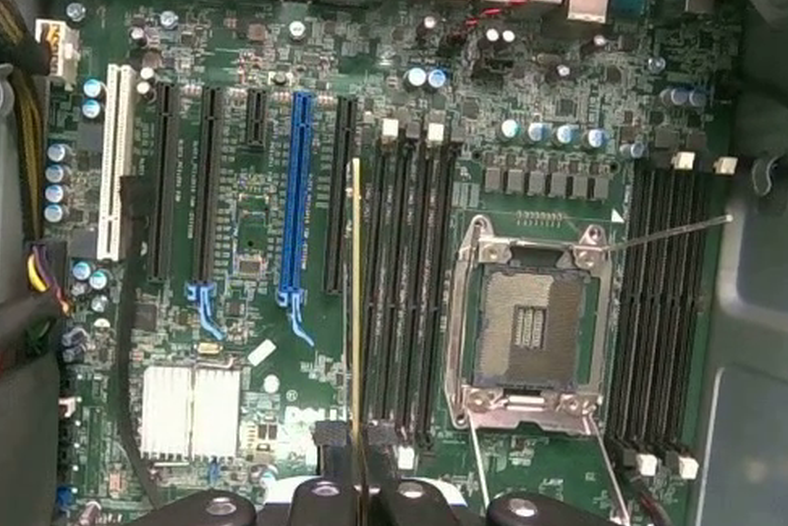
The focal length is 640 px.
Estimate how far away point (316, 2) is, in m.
0.290
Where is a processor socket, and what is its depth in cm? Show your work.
Pixel: (526, 329)
Edge pixels: (519, 423), (534, 240)
Span in pixels = sqrt((534 - 519)^2 + (423 - 240)^2) = 184 px
True span: about 8.6 cm
Depth = focal length * true span / span in pixels = 640 * 8.6 / 184 = 29.9 cm
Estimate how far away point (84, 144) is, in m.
0.286
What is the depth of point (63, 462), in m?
0.298
